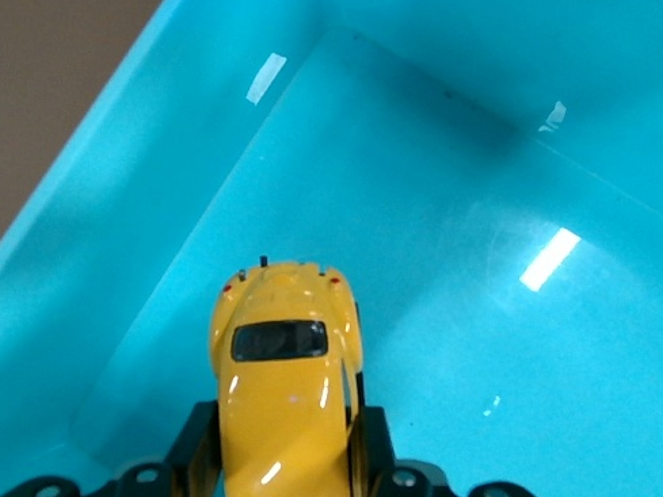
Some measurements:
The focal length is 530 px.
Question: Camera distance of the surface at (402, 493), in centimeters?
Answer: 11.1 cm

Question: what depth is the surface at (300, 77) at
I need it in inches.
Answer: 9.1 in

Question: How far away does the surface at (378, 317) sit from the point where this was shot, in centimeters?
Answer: 22.2 cm

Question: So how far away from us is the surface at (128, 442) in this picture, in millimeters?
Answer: 213 mm

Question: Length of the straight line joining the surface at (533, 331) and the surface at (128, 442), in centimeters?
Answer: 17.4 cm

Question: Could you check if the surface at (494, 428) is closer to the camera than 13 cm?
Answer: No

